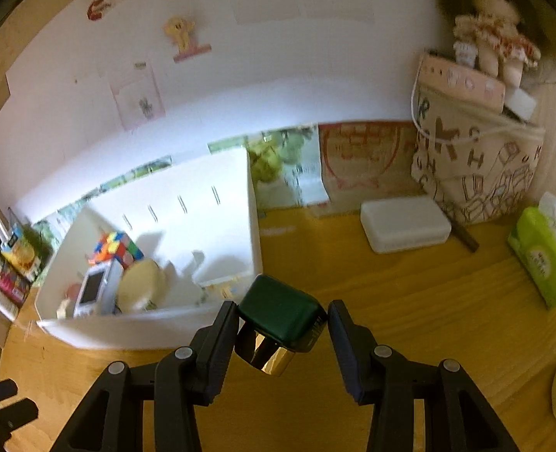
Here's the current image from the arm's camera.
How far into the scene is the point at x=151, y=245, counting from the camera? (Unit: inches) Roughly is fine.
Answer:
13 in
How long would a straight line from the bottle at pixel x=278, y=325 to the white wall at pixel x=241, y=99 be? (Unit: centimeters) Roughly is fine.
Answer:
29 cm
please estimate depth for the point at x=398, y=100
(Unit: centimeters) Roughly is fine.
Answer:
29 cm
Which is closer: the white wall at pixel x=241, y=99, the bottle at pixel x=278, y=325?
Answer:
the bottle
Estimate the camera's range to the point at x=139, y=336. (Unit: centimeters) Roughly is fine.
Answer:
18 cm
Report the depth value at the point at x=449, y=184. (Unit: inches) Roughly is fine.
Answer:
10 in
